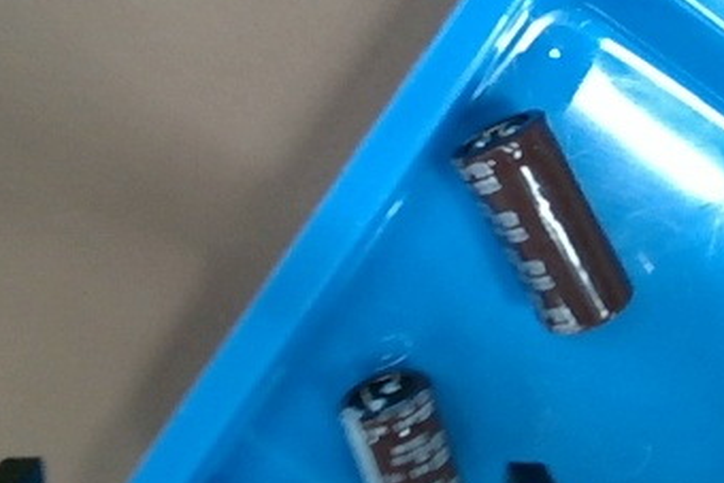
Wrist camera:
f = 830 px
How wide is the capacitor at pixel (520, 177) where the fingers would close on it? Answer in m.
0.025 metres.
